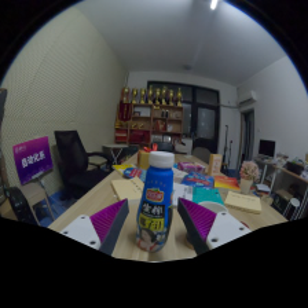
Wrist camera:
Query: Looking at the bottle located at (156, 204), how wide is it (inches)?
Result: Approx. 1.8 in
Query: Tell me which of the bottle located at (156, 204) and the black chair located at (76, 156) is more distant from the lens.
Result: The black chair
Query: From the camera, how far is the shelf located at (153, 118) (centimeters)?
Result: Approx. 311.9 cm
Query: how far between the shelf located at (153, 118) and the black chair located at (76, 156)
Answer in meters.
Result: Approx. 2.285 m
